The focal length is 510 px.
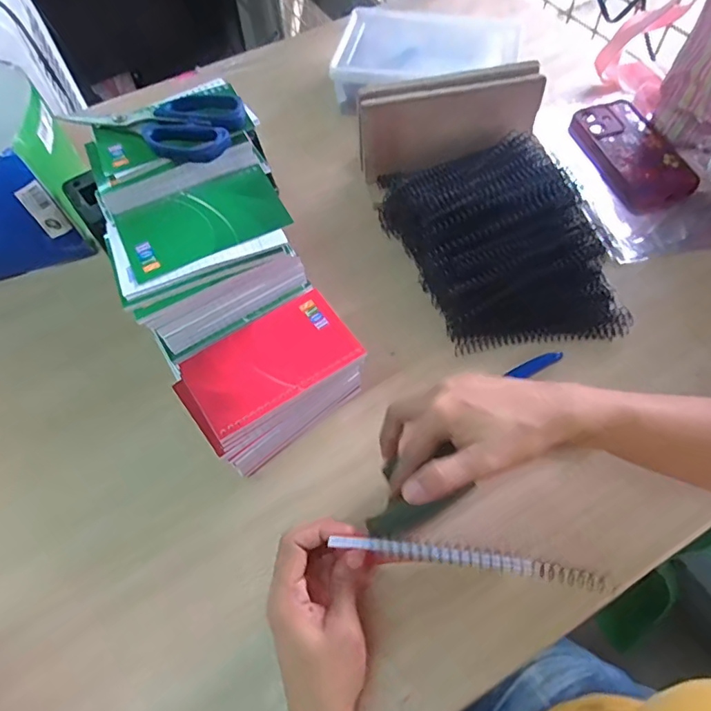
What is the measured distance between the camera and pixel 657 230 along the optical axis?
563mm

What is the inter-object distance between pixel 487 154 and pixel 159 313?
37.1 cm

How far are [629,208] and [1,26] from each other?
81.7 centimetres

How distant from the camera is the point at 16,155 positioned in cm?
47.2

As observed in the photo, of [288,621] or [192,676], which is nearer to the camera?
[288,621]

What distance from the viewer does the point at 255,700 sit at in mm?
372

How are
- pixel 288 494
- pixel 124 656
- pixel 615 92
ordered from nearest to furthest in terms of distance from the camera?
pixel 124 656 → pixel 288 494 → pixel 615 92

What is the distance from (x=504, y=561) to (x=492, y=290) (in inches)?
10.17

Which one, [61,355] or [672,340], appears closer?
[672,340]

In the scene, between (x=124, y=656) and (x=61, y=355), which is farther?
(x=61, y=355)

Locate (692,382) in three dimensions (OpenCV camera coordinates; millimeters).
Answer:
(313, 25, 475)

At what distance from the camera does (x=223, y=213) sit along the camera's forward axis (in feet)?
1.38

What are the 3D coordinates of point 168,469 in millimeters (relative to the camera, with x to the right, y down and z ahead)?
(-163, 99, 444)

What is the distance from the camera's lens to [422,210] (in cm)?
49.4

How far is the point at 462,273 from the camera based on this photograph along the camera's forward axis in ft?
1.60

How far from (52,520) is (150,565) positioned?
0.10 m

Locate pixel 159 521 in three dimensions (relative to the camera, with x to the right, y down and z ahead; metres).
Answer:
(-0.160, 0.136, 0.418)

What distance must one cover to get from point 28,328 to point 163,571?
32.7cm

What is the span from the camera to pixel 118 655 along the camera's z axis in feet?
1.19

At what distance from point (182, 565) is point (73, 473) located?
0.14m

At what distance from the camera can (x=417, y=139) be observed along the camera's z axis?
576 millimetres

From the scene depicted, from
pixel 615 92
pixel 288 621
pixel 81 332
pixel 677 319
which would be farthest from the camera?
pixel 615 92

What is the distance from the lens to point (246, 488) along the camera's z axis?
0.44m
